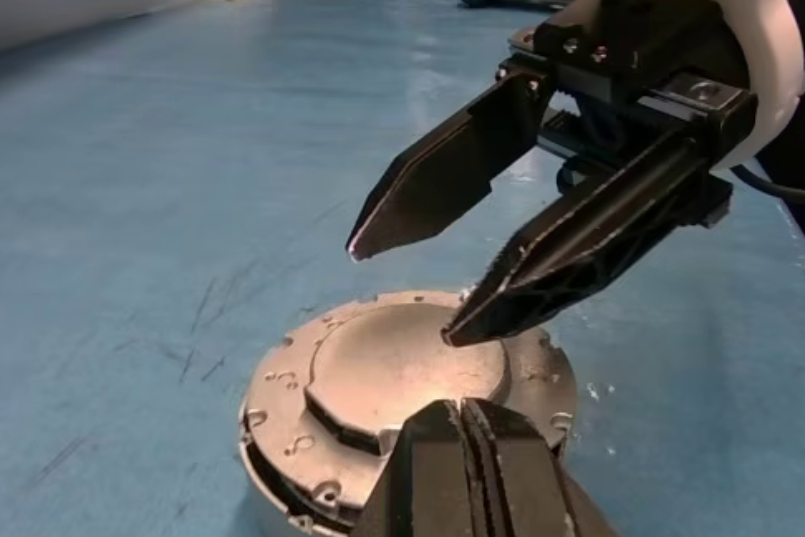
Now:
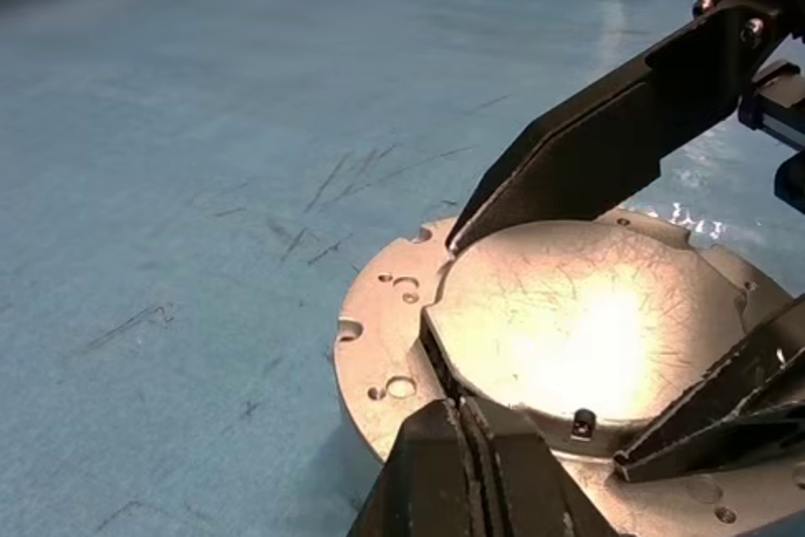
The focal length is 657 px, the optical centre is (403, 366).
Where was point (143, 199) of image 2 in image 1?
[42, 344]
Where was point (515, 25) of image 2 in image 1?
[336, 135]
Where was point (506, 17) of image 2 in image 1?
[327, 127]
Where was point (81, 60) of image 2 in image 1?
out of view
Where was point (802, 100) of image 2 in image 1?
moved
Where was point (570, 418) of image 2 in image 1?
hidden
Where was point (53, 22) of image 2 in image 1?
out of view
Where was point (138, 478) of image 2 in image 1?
out of view
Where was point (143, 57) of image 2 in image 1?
[3, 201]
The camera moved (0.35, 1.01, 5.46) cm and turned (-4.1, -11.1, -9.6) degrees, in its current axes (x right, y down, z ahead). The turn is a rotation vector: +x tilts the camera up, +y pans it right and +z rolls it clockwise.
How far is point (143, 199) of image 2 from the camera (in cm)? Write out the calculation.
In image 1: (42, 344)
Lens distortion: small
Without the rotation = (42, 344) rotated by (4.1, 11.1, 9.6) degrees = (203, 255)
Shift in x = 203 − 143 = 60 px
Pixels from centre = 203 − 403 = -200 px
Depth = (focal length × move right − pixels from centre × move ahead) ÷ shift = (657 × 0.35 − (-200) × 5.46) ÷ 60 = (229.95 − (-1092)) ÷ 60 = 1321.95 ÷ 60 = 22.0 cm
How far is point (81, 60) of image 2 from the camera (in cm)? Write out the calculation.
In image 1: out of view, so can't triangulate
Depth by eye ≈ 33.0 cm
